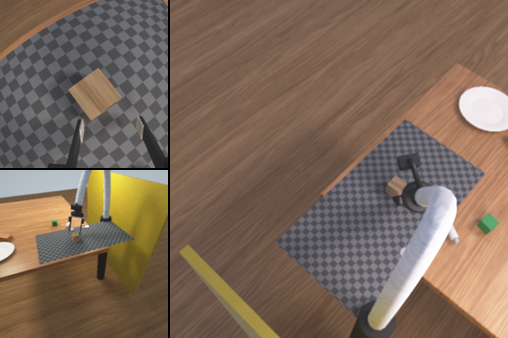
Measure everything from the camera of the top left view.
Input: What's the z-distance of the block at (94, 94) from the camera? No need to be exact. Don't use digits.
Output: Six inches
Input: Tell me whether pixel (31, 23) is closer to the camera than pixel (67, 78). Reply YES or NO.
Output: NO
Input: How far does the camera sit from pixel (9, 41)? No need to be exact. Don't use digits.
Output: Forty-one inches
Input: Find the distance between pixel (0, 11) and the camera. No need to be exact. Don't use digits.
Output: Forty-five inches
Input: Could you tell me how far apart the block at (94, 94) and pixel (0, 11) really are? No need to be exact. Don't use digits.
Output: Sixty-one inches
